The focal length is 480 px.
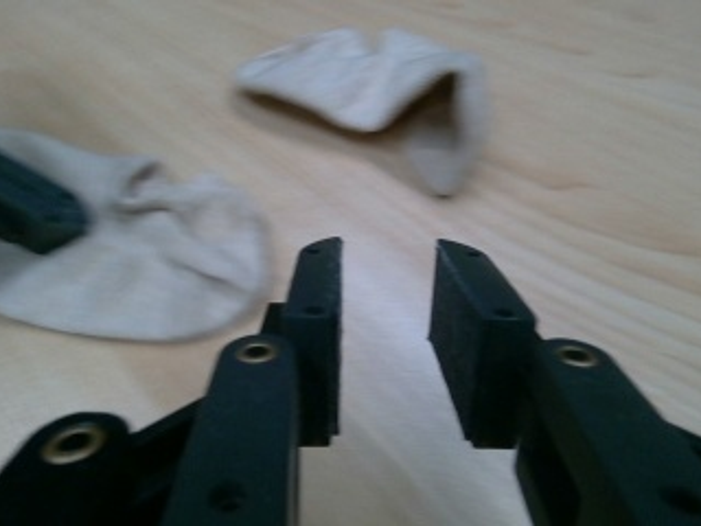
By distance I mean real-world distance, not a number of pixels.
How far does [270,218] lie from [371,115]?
6.2 centimetres

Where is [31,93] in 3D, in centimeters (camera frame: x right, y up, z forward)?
(-16.7, 8.9, 24.7)

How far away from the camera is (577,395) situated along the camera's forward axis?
61 mm

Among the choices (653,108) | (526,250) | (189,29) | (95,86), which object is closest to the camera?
(526,250)

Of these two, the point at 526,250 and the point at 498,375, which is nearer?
the point at 498,375

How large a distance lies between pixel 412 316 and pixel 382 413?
1.35 inches

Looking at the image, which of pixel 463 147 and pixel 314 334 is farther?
pixel 463 147

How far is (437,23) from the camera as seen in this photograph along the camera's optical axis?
28.0 cm

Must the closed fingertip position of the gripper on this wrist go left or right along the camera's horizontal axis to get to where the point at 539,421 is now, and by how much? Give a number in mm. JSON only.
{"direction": "right", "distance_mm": 19}

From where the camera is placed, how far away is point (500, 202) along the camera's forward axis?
18.8cm

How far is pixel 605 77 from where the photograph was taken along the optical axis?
24.0 cm

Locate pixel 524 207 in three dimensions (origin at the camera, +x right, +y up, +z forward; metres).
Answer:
(0.068, 0.022, 0.187)

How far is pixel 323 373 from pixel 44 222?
137 mm

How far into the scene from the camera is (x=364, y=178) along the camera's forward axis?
198mm

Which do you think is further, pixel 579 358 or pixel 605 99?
pixel 605 99

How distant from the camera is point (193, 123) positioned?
0.739ft

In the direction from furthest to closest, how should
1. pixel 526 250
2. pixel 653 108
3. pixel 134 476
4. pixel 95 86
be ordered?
1. pixel 95 86
2. pixel 653 108
3. pixel 526 250
4. pixel 134 476

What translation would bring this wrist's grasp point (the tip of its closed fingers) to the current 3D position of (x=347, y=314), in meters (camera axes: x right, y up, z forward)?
(-0.010, -0.011, 0.046)

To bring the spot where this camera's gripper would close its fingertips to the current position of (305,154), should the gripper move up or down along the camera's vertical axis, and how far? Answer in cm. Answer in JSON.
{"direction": "up", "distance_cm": 5.4}

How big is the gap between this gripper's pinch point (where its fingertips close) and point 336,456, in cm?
5.2

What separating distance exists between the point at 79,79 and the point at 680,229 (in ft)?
0.960

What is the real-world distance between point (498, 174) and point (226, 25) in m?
0.194

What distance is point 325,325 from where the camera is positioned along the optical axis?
7.4 cm

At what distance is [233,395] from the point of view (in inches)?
2.41

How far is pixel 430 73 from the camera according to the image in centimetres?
18.2

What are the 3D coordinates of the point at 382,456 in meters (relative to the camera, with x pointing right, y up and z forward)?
(0.009, -0.053, 0.131)

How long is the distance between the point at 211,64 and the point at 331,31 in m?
0.068
